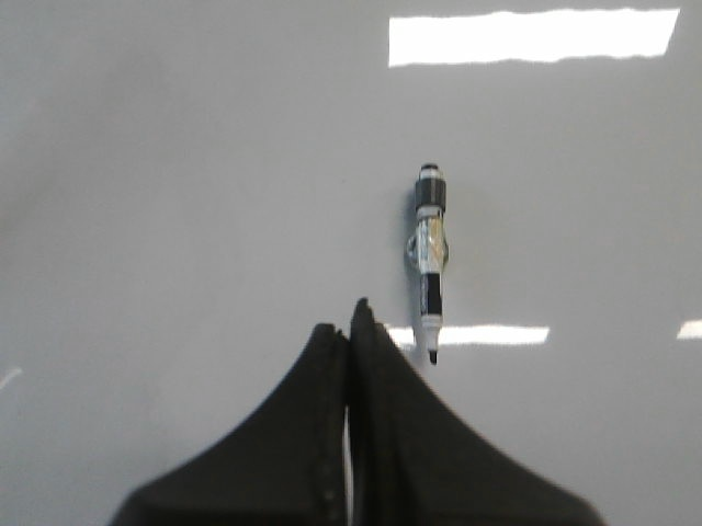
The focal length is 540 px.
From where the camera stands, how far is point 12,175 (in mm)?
402

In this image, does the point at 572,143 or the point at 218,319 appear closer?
the point at 218,319

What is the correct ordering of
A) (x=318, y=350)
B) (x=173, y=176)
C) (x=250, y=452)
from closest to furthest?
(x=250, y=452), (x=318, y=350), (x=173, y=176)

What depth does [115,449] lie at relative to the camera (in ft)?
1.159

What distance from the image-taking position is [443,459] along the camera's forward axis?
69 millimetres

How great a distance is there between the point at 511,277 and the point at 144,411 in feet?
0.887

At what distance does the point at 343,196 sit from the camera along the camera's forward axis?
1.331 ft

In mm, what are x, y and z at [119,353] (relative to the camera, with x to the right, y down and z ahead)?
(-159, 78, 370)

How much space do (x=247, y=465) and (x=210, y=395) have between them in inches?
12.62

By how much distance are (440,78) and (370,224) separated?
0.136 metres

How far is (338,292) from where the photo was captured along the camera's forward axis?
38.6 cm

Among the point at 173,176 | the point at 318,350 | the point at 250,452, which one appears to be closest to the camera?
the point at 250,452

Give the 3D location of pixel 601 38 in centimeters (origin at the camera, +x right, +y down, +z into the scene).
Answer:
(20.5, -16.5, 44.7)

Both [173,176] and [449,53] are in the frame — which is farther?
[449,53]

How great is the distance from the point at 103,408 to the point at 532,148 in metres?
0.361

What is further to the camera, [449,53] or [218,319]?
[449,53]

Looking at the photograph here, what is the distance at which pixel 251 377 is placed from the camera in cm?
36.8

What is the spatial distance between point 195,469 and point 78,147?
406 mm

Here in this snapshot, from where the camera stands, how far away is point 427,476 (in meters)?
0.064

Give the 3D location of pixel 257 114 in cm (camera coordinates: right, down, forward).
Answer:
(-7.4, -9.8, 42.3)

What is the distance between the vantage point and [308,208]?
402mm

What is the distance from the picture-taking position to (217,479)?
0.060m

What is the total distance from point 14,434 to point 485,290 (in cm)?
33.1
